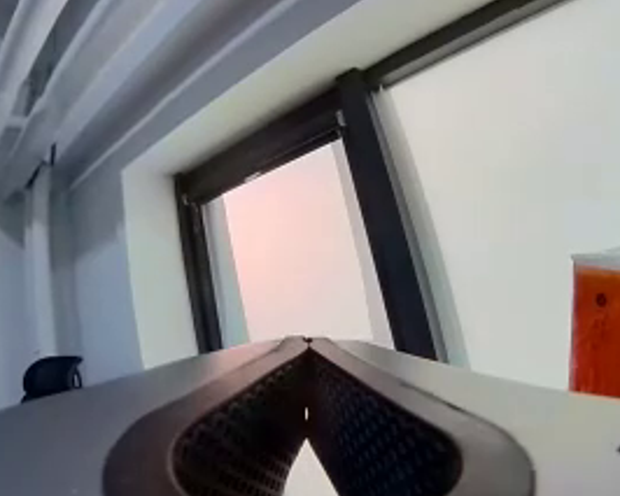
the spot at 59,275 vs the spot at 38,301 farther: the spot at 59,275
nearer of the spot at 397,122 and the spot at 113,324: the spot at 397,122
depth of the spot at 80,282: 1.66 metres
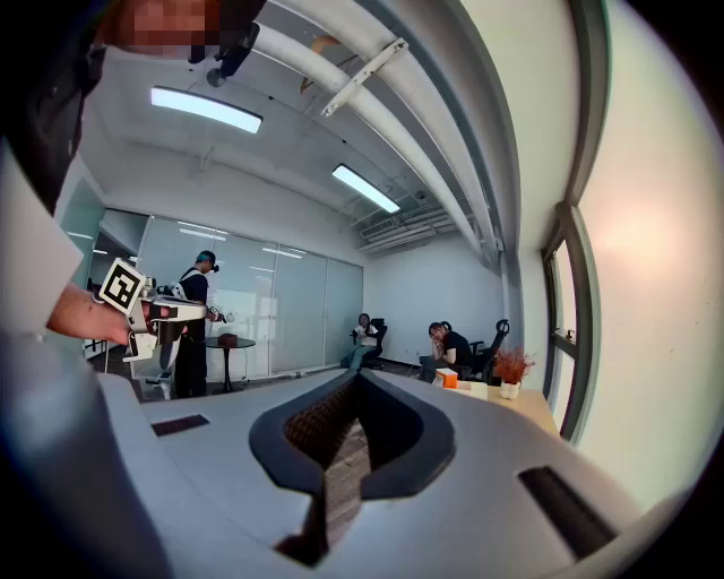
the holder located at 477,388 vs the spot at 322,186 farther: the spot at 322,186
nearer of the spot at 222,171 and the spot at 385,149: the spot at 385,149
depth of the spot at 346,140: 1.77 metres
